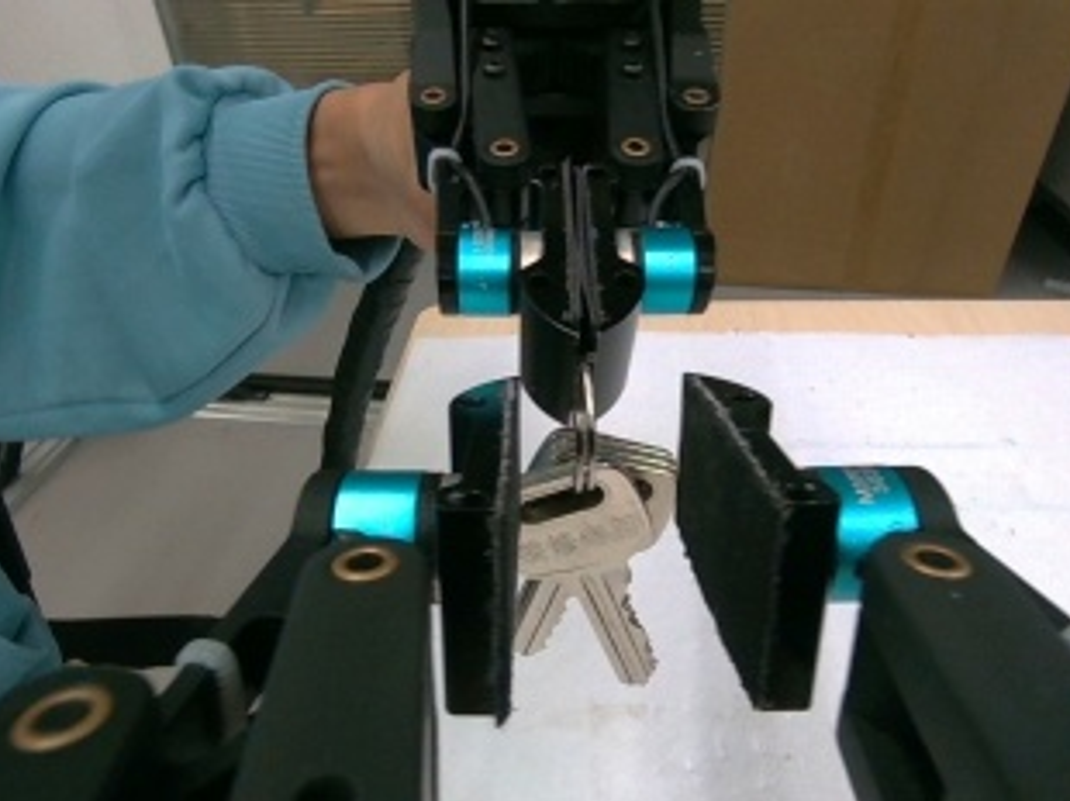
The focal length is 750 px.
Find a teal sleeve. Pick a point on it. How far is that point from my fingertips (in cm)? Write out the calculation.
Where the fingertips would meet: at (583, 457), depth ≈ 11.2 cm
Teal sleeve: at (63, 253), depth ≈ 30.3 cm
Ahead = object depth − fingertip depth = 30.3 − 11.2 = 19.1 cm
Right of the fingertips ≈ -19.6 cm
Down from the fingertips ≈ -7.1 cm
Distance = √(ahead² + right² + down²) = √(19.1² + (-19.6)² + (-7.1)²) = 28.3 cm
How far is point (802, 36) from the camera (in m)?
1.647
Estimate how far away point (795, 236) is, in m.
1.899
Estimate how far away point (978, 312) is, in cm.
60.6
